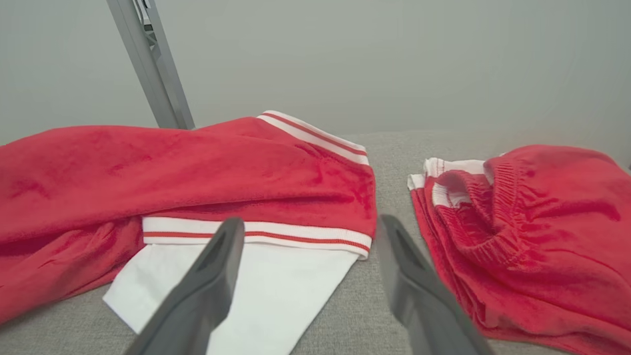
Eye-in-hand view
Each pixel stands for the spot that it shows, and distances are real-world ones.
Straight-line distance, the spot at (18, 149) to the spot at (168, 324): 29 centimeters.
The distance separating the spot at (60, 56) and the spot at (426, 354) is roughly 75 centimeters.
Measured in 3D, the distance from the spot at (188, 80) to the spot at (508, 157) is 56 centimeters.
